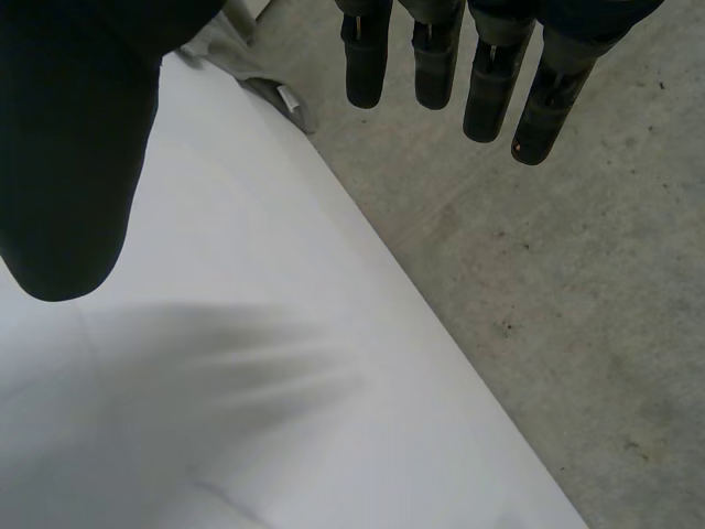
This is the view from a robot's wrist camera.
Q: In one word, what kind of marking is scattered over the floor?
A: Specks
Q: checking depth order, the surface at (43, 508) or the surface at (219, 73) nearer the camera? Answer in a sentence.
A: Between the surface at (219, 73) and the surface at (43, 508), the nearer to the camera turns out to be the surface at (43, 508).
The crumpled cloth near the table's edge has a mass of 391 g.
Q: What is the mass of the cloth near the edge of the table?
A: The cloth has a mass of 391 g.
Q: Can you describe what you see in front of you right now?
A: My dark fingers and thumb reach in from the top of the view over a white tabletop, which has a soft shadow on it. A crumpled grey cloth lies near the table's edge at the top, and a grey floor is visible to the right.
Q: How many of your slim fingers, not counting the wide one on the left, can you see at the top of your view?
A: I can see four slim fingers.
Q: What's the distance to the table at pixel (220, 387) from the camera position? A rough figure will do. Answer in a sentence.
A: The table at pixel (220, 387) lies at roughly 23cm from the camera.
Q: Tell me which of the grey towel at pixel (237, 56) and the surface at (652, 142) is more distant from the lens. Answer in a sentence.
A: Of the pair the grey towel at pixel (237, 56) and the surface at (652, 142), the one farther out is the grey towel at pixel (237, 56).
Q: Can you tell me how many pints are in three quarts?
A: Six pints
